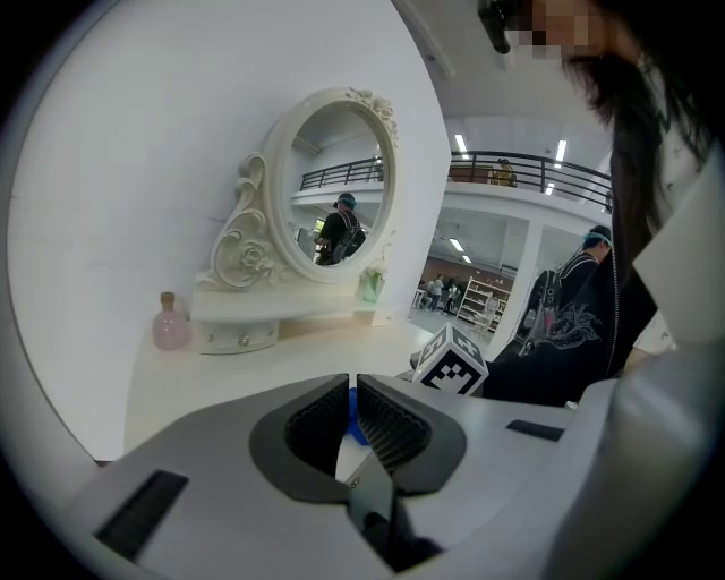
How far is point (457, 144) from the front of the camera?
275.7 cm

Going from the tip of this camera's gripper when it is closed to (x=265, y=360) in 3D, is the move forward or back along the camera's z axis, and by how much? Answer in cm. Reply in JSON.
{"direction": "forward", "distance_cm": 20.6}

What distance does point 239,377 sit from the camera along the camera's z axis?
0.813 ft

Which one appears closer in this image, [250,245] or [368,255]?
[250,245]

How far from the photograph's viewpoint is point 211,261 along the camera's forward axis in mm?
309

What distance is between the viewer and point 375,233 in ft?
2.291

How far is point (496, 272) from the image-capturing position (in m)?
4.143

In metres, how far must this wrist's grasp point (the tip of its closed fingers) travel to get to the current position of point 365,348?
0.402

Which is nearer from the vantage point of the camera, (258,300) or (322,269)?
(258,300)

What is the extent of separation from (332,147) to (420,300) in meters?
4.995

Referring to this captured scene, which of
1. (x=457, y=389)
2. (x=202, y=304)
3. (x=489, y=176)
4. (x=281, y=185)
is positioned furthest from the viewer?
(x=489, y=176)

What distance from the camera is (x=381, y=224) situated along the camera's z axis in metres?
0.695

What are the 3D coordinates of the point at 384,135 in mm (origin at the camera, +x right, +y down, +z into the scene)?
(101, -589, 522)

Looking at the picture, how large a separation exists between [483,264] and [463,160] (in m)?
3.046

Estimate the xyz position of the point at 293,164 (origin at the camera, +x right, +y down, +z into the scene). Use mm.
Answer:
(-172, -332, 384)

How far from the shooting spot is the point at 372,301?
0.686 m

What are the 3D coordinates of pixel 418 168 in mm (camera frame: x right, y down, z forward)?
(309, -617, 744)

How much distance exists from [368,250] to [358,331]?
31.9 centimetres

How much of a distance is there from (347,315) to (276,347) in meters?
0.334

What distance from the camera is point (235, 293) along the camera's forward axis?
363mm

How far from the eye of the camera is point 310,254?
1.703 feet

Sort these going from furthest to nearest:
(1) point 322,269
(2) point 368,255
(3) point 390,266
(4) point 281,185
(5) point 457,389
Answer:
1. (3) point 390,266
2. (2) point 368,255
3. (1) point 322,269
4. (4) point 281,185
5. (5) point 457,389

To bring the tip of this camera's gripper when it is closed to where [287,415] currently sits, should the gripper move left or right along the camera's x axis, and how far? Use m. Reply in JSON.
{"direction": "left", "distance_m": 0.037}

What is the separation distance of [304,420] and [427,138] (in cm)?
119.3

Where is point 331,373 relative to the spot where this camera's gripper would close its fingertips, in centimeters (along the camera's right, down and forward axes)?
(-6.6, 13.1, 23.5)

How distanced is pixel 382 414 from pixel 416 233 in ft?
3.285
